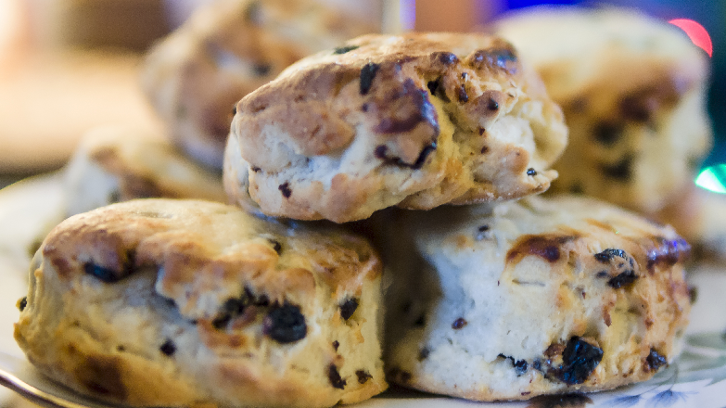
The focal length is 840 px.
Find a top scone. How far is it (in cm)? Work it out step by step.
Location: (393, 131)
Edge pixels: (226, 150), (557, 108)
Size in pixels = √((557 - 226)² + (150 - 108)²) = 334 px
Real size ≈ 6.0 cm
Distance = focal length × real size / size in pixels = 840 × 6.0 / 334 = 15.1 cm
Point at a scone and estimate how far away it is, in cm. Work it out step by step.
Location: (203, 311)
Edge pixels: (19, 302), (375, 325)
Size in pixels = √((375 - 19)² + (325 - 302)²) = 357 px
Real size ≈ 6.2 cm
Distance = focal length × real size / size in pixels = 840 × 6.2 / 357 = 14.6 cm
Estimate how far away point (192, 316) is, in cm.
14.4
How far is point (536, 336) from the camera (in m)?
0.158
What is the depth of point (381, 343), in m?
0.168
